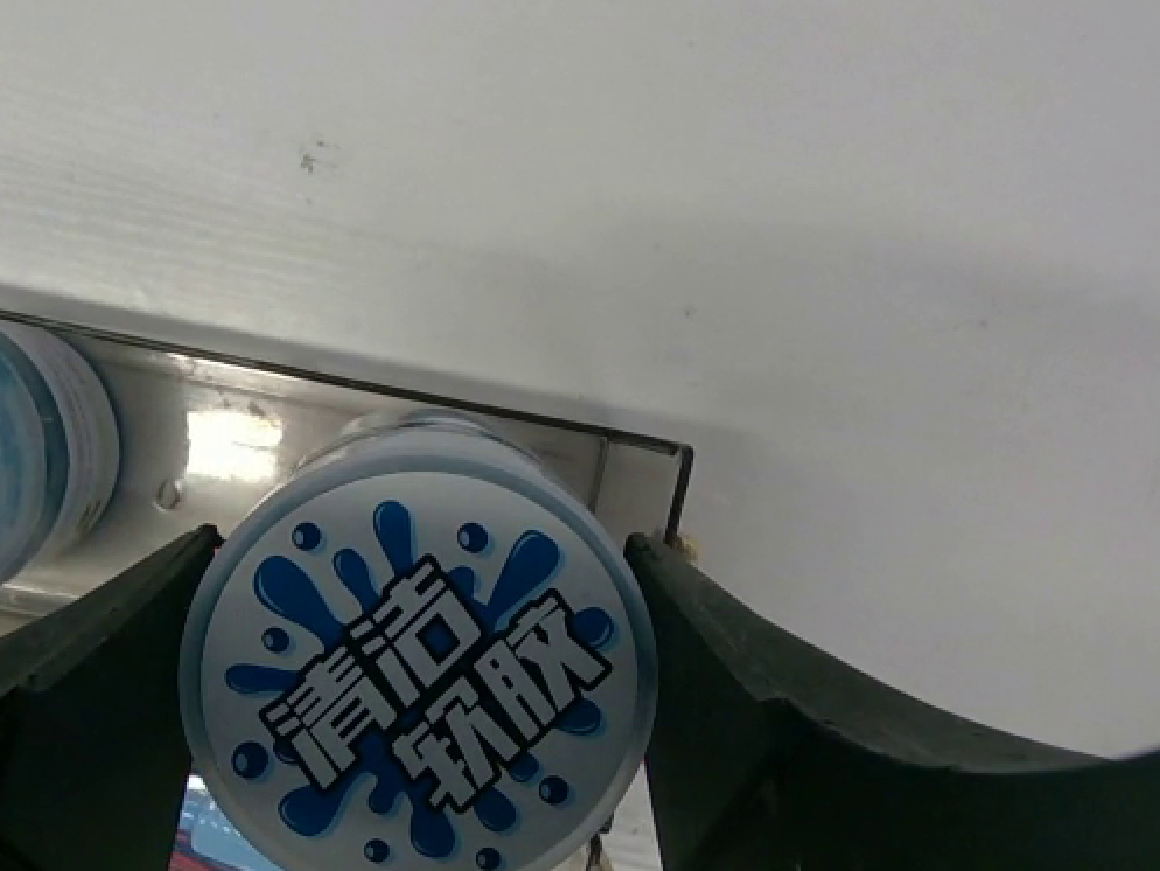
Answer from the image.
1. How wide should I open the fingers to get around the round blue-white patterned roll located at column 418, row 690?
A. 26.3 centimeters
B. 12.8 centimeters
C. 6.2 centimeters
C
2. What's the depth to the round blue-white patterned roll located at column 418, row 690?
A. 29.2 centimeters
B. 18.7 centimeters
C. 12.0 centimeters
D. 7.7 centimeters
C
